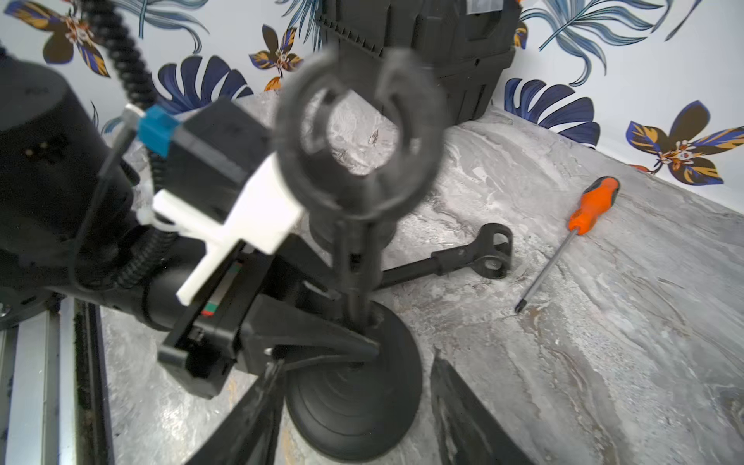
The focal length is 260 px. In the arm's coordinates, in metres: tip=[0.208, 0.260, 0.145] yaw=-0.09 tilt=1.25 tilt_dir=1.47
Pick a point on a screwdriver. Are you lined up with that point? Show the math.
Screwdriver: pixel (591, 205)
Going straight down, the gripper lands at: (354, 438)
Error right in the image ≈ 0.298 m
Error up in the image ≈ 0.228 m
Image right, in the arm's axes = (cos(yaw), sin(yaw)) = (cos(-0.09), sin(-0.09)) = (0.996, -0.090)
Image up, in the arm's axes = (-sin(yaw), cos(yaw)) = (0.090, 0.996)
Move = error right · image right + error up · image up = 0.298 · (0.996, -0.090) + 0.228 · (0.090, 0.996) = (0.317, 0.200) m
New position = tip + move = (0.208, 0.260) + (0.317, 0.200) = (0.525, 0.460) m
Length of the move = √(0.317² + 0.200²) = 0.375 m
Lined up (within 0.02 m)? 0.375 ≥ 0.02, so no
